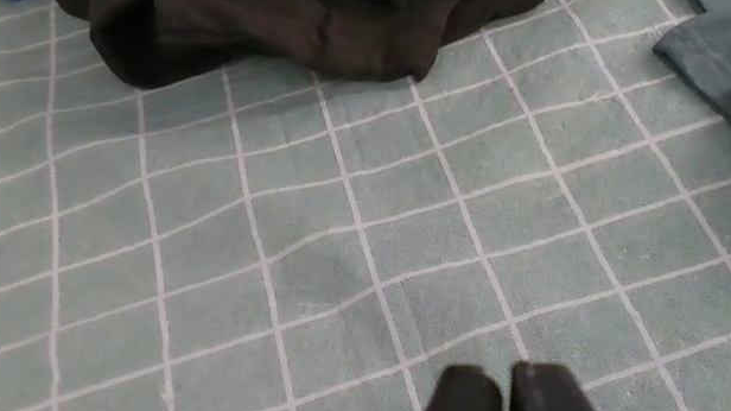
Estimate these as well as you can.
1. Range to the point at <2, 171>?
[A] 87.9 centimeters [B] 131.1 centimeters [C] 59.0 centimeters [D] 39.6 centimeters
C
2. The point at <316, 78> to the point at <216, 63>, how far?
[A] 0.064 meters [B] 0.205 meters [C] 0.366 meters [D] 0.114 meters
A
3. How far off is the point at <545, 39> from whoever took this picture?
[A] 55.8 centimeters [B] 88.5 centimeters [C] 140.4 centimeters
A
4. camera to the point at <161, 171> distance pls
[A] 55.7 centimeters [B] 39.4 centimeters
A
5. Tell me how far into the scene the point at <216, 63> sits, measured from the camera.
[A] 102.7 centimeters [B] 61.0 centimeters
B
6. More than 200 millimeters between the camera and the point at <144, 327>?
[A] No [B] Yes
B
